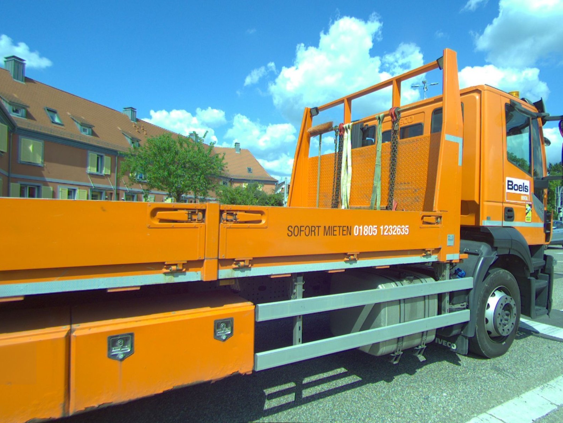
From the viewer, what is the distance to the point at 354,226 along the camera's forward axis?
249cm

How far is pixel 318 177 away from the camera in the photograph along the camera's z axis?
5.03m

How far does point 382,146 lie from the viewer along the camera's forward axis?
3988mm

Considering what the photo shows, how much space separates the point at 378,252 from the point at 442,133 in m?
1.30

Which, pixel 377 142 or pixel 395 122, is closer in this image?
pixel 395 122

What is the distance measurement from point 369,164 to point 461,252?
1.43 m

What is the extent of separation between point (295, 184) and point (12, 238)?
13.4ft

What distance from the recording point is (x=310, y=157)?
17.2 ft

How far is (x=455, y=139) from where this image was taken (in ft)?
10.7

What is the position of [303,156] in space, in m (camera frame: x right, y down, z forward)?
(0.34, -0.81, 5.29)

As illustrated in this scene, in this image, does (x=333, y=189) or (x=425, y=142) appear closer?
(x=425, y=142)

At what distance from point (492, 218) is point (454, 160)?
41.5 inches

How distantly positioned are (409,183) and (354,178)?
884mm

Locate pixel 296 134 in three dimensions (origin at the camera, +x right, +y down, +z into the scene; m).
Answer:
(0.22, -1.09, 5.14)

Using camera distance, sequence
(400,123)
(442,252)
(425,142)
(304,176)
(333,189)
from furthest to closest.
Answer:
(304,176) > (333,189) > (400,123) > (425,142) > (442,252)

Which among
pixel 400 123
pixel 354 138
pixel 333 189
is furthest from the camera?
pixel 354 138

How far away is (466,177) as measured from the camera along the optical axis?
372 cm

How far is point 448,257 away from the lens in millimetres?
3253

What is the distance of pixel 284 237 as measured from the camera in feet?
7.23

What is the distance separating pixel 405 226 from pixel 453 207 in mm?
1459

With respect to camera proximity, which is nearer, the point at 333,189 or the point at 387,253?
the point at 387,253

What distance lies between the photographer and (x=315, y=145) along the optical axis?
16.5 ft

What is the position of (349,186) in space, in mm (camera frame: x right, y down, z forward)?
(881, -310, 4461)
